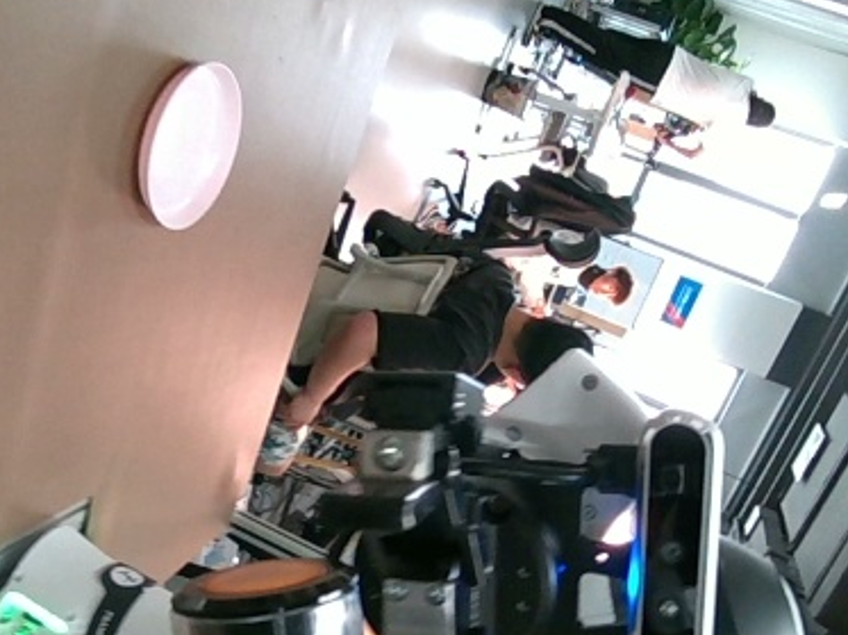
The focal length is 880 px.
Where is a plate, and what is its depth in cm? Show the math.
Pixel: (194, 121)
Edge pixels: (168, 228), (209, 62)
Apparent size = sqrt((209 - 168)^2 + (228 - 62)^2) = 171 px
Physical size ≈ 18.4 cm
Distance = focal length * physical size / apparent size = 880 * 18.4 / 171 = 94.7 cm
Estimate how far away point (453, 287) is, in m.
2.338
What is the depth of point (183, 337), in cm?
119.4
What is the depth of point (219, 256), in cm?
119.3
